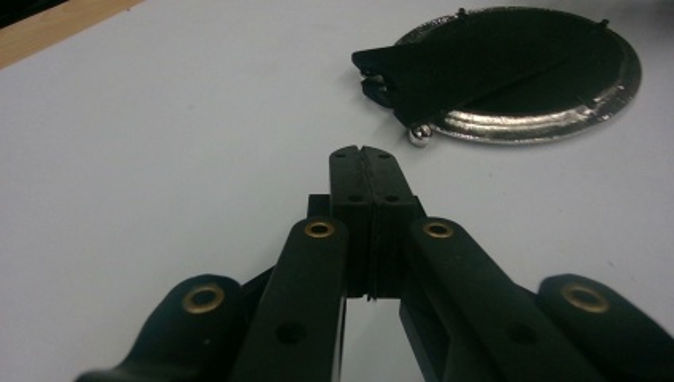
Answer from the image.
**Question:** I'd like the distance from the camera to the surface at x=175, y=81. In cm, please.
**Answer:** 21.5cm.

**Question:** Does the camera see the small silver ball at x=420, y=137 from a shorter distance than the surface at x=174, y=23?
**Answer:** Yes.

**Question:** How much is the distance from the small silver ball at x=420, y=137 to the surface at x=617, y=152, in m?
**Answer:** 0.108m.

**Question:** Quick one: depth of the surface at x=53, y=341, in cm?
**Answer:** 12.6cm.

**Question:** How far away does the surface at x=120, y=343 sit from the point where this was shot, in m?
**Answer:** 0.126m.

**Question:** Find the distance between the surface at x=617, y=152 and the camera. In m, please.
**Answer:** 0.183m.

